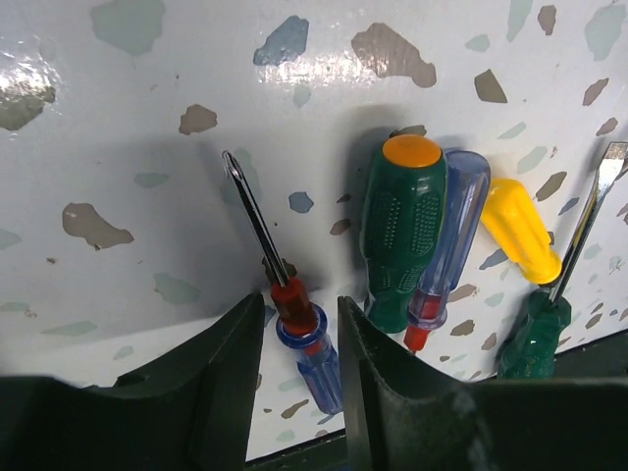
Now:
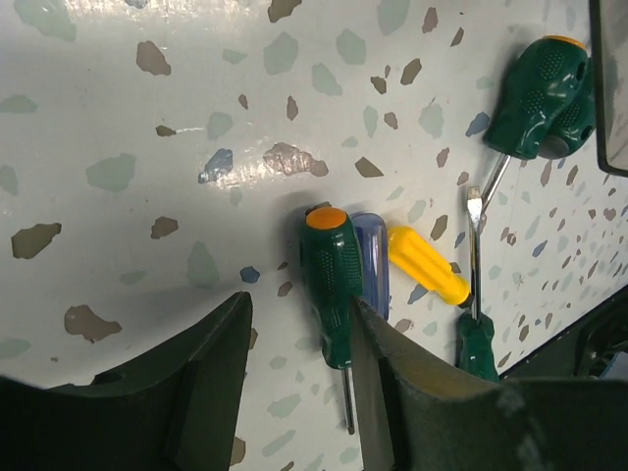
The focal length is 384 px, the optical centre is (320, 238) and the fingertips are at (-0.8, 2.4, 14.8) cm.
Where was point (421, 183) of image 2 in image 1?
[551, 124]
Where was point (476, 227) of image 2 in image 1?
[600, 196]
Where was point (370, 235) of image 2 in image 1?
[468, 183]
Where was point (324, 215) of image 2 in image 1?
[410, 147]
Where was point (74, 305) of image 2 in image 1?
[74, 202]
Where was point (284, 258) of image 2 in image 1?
[348, 189]
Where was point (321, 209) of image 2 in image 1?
[408, 136]
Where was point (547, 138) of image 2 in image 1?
out of view
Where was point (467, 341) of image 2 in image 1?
[533, 323]
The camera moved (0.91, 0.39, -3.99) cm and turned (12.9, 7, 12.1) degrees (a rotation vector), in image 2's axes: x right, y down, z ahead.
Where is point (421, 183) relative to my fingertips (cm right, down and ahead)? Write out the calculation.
Same point in image 1: (551, 124)
Lens distortion: small
With the camera's turn undone = (551, 124) rotated by (-12.9, -7, -12.1) degrees = (465, 181)
Parallax in x = 465 − 421 = 44 px
Pixels from centre = 465 − 320 = 145 px
Depth = (focal length × move right − pixels from centre × move ahead) ÷ parallax = (384 × 0.91 − 145 × (-3.99)) ÷ 44 = (349.44 − (-578.55)) ÷ 44 = 927.99 ÷ 44 = 21.1 cm
Right of the camera = (x − centre x) × depth ÷ focal length = (421 − 320) × 21.1 ÷ 384 = 5.5 cm
Down from the camera = (y − centre y) × depth ÷ focal length = (183 − 238) × 21.1 ÷ 384 = -3.0 cm
Offset = (right, down, depth) − fingertips = (5.5, -3.0, 21.1) − (-0.8, 2.4, 14.8) = (6.3, -5.4, 6.3) cm
Between the fingers? no
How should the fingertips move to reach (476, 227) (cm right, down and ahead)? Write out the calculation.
Same point in image 1: (600, 196)
Lens distortion: small
With the camera's turn undone = (600, 196) rotated by (-12.9, -7, -12.1) degrees = (526, 234)
Parallax in x = 526 − 476 = 50 px
Pixels from centre = 526 − 320 = 206 px
Depth = (focal length × move right − pixels from centre × move ahead) ÷ parallax = (384 × 0.91 − 206 × (-3.99)) ÷ 50 = (349.44 − (-821.94)) ÷ 50 = 1171.38 ÷ 50 = 23.4 cm
Right of the camera = (x − centre x) × depth ÷ focal length = (476 − 320) × 23.4 ÷ 384 = 9.5 cm
Down from the camera = (y − centre y) × depth ÷ focal length = (227 − 238) × 23.4 ÷ 384 = -0.7 cm
Offset = (right, down, depth) − fingertips = (9.5, -0.7, 23.4) − (-0.8, 2.4, 14.8) = (10.3, -3.1, 8.6) cm
Between the fingers? no
